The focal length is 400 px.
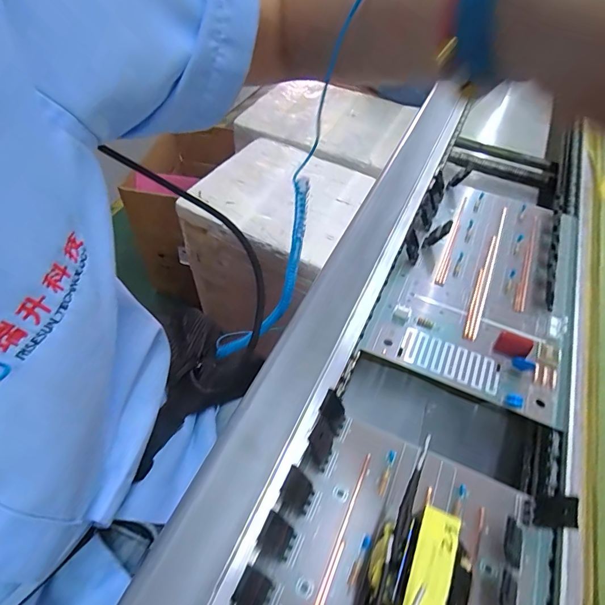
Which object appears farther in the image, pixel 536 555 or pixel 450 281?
pixel 450 281

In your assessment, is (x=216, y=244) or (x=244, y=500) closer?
(x=244, y=500)

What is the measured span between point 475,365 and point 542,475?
7.4cm

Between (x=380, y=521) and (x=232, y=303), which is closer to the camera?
(x=380, y=521)

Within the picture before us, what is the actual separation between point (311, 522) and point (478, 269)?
0.230 metres

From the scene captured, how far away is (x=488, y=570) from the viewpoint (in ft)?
0.648

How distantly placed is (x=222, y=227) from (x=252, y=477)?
20.11 inches

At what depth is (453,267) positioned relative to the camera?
0.322m

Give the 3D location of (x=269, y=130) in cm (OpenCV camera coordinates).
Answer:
(-7.6, -39.2, 90.6)

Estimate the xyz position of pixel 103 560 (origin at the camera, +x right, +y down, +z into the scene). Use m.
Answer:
(-0.140, 0.182, 0.280)

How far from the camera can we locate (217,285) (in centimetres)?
84.6

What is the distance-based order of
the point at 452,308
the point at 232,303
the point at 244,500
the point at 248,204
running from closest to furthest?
the point at 244,500 < the point at 452,308 < the point at 248,204 < the point at 232,303

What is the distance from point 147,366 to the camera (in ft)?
0.998

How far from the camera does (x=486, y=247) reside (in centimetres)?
34.1

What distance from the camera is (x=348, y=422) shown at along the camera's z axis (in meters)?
0.241

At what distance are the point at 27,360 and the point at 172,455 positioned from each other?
0.203m

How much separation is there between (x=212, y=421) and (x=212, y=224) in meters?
0.422

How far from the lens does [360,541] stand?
0.657 feet

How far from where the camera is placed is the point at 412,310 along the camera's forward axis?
29.6 cm

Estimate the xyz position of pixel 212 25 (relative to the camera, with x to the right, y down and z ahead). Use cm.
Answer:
(-4.5, -13.8, 19.8)

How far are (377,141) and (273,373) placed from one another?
720 mm

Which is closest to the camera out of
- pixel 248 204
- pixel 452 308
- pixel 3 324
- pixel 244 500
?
pixel 3 324

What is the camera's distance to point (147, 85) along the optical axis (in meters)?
0.195
